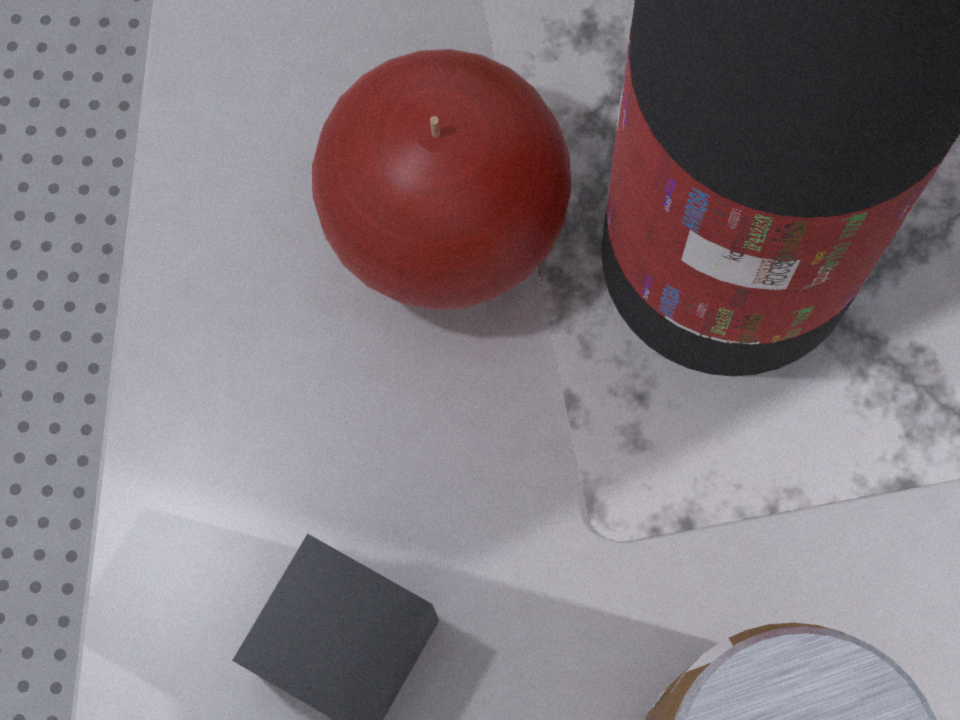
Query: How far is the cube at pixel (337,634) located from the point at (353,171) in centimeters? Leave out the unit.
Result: 14.0
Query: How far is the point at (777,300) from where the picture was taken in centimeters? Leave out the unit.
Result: 48.2
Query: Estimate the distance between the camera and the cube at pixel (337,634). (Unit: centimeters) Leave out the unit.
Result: 50.4
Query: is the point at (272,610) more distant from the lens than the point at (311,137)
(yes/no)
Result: no
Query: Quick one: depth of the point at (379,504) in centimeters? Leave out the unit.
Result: 55.9
